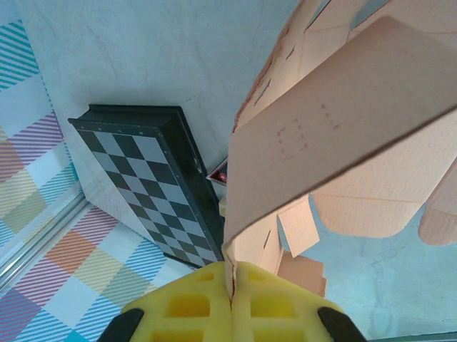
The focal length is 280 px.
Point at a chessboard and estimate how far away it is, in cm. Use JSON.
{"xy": [133, 149], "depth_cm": 36.9}
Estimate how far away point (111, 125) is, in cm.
35.4
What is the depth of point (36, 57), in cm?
40.2
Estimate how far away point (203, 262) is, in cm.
53.5
